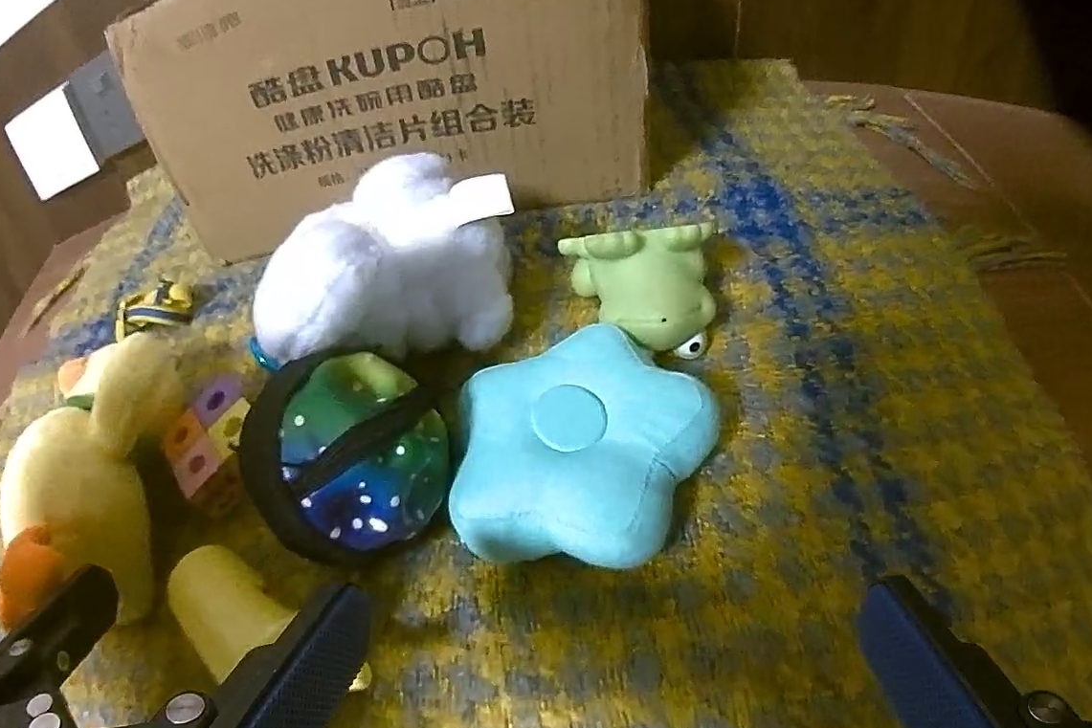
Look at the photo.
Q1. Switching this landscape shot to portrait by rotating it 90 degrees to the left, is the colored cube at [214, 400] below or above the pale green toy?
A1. Below.

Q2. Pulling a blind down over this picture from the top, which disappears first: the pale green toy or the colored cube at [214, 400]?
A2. The pale green toy.

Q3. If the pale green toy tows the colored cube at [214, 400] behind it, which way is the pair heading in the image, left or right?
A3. Right.

